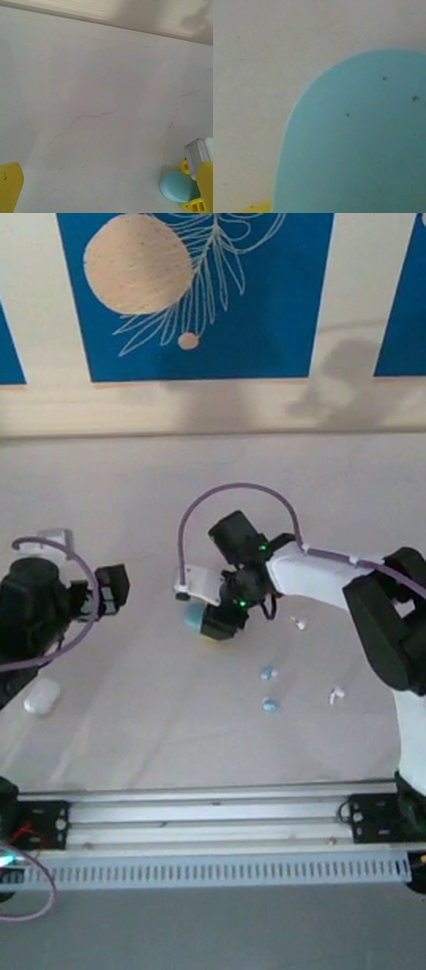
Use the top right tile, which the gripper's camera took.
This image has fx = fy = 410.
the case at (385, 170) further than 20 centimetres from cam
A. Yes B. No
B
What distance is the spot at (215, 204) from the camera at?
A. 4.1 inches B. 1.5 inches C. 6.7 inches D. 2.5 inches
A
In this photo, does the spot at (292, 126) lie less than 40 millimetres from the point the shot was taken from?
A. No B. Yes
A
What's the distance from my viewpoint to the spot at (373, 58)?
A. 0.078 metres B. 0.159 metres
A
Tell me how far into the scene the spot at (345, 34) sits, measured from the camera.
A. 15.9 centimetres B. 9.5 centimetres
B
